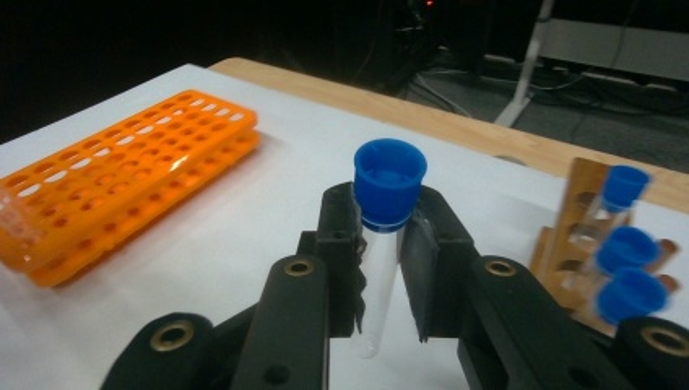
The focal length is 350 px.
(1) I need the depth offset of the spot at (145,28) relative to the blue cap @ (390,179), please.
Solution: roughly 104.9 centimeters
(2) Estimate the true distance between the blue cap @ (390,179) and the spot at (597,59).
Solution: roughly 170.9 centimeters
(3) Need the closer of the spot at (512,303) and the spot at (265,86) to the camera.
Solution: the spot at (512,303)
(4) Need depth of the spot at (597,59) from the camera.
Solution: roughly 137.0 centimeters
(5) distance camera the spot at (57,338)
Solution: roughly 25.2 centimeters
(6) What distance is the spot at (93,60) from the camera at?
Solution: roughly 99.8 centimeters
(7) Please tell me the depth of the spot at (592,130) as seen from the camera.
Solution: roughly 147.0 centimeters
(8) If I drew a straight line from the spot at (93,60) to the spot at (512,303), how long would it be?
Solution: roughly 126.2 centimeters
